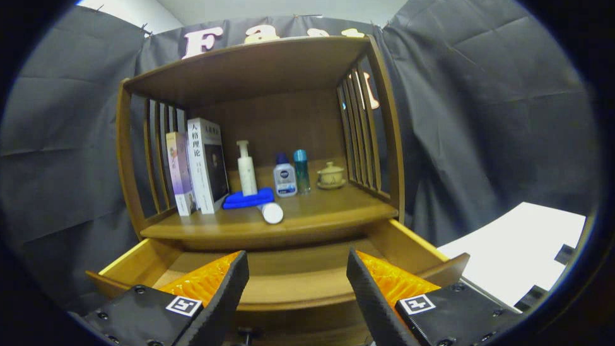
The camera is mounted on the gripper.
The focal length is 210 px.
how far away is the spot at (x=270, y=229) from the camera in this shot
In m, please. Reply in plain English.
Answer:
Looking through the camera, the spot at (x=270, y=229) is about 0.343 metres away.
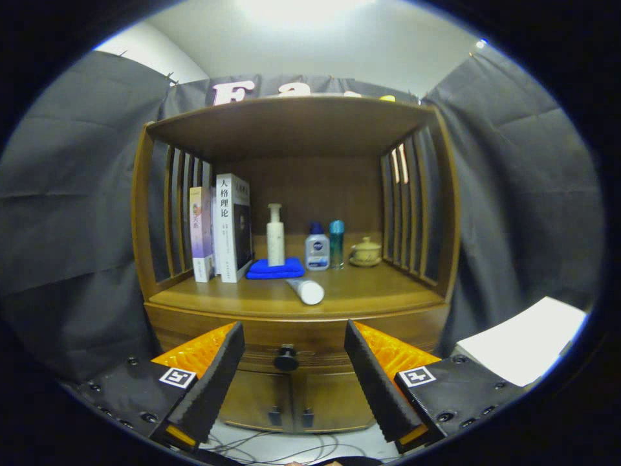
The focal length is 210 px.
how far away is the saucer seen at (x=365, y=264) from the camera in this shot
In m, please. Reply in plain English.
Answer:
Looking through the camera, the saucer seen at (x=365, y=264) is about 0.544 metres away.
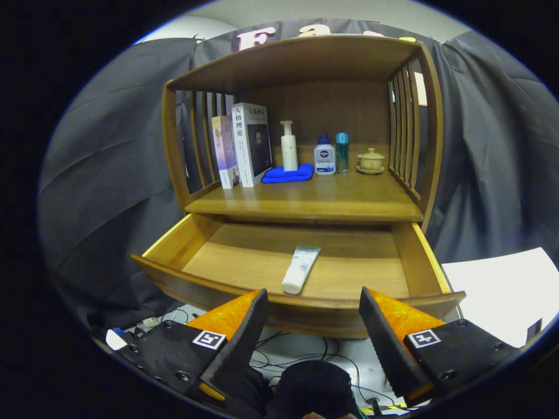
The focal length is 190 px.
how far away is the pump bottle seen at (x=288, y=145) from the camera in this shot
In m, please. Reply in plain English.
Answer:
Looking through the camera, the pump bottle seen at (x=288, y=145) is about 0.533 metres away.
